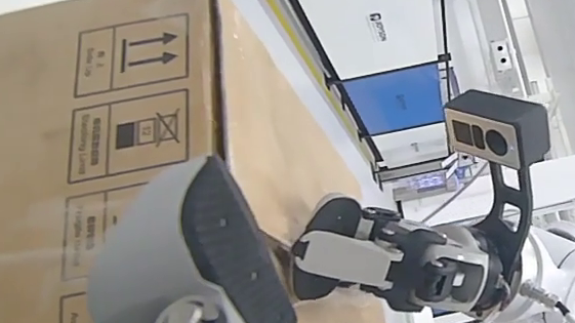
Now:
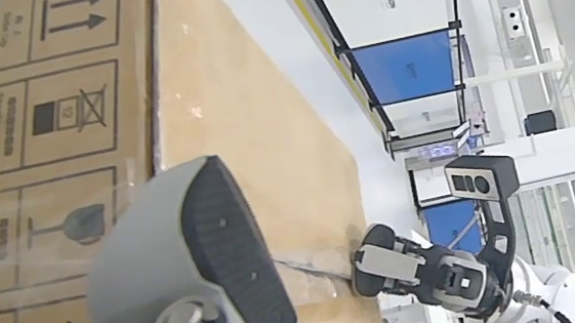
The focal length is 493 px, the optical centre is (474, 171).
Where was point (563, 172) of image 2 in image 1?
[550, 203]
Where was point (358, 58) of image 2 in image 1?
[348, 90]
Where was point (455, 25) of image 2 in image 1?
[444, 57]
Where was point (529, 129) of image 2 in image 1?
hidden
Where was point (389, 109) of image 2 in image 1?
[379, 139]
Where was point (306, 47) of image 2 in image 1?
[300, 78]
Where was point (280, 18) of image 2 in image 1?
[273, 50]
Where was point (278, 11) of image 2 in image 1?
[271, 43]
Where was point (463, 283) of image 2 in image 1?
moved
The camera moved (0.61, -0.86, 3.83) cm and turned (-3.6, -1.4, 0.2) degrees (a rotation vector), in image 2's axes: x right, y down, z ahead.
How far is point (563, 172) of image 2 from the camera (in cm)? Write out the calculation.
Match in image 1: (550, 203)
Lens distortion: small
With the camera's turn undone = (550, 203) rotated by (3.6, 1.4, -0.2) degrees = (562, 172)
Disparity in x = 562 - 563 = -1 px, too small to triangulate
Estimated depth ~ 732.6 cm
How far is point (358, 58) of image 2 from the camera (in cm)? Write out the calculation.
Match in image 1: (348, 90)
Lens distortion: small
With the camera's turn undone = (348, 90) rotated by (3.6, 1.4, -0.2) degrees = (359, 59)
Disparity in x = 359 - 358 = 1 px, too small to triangulate
Estimated depth ~ 467.8 cm
